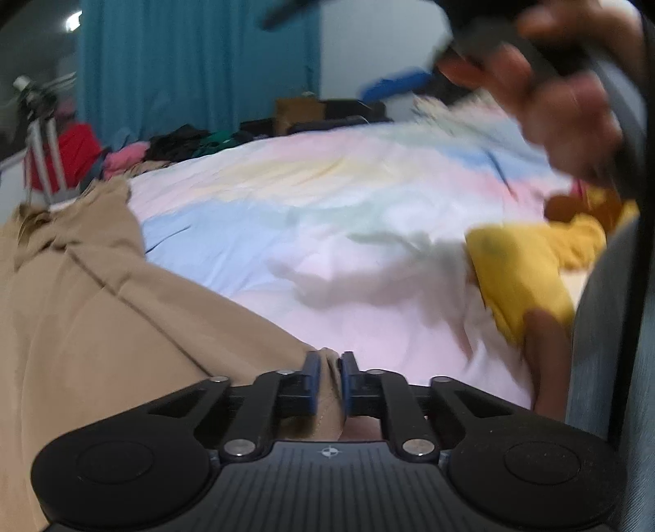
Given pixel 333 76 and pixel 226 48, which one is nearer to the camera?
pixel 226 48

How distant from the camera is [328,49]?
166.7 centimetres

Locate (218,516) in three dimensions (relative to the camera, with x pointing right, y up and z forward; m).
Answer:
(-0.020, -0.041, 0.040)

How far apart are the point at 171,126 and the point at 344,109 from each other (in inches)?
38.77

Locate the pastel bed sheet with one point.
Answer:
[327,221]

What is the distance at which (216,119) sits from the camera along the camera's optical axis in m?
1.511

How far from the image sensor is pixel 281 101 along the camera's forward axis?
1.518m

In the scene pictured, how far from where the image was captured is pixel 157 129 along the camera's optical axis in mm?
1296

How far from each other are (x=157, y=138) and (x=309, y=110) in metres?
0.856

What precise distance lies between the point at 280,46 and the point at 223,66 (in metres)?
0.426

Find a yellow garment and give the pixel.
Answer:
[520,269]

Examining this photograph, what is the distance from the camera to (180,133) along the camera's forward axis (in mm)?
1234

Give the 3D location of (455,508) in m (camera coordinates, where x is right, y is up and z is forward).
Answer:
(0.023, -0.042, 0.042)

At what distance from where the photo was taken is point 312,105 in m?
1.553

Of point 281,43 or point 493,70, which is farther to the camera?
point 281,43

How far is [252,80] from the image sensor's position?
1.534 metres

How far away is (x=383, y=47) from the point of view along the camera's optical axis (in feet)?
4.623

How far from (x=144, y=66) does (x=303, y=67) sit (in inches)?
42.71

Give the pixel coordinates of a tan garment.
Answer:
(82, 319)

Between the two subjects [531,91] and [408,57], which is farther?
[408,57]
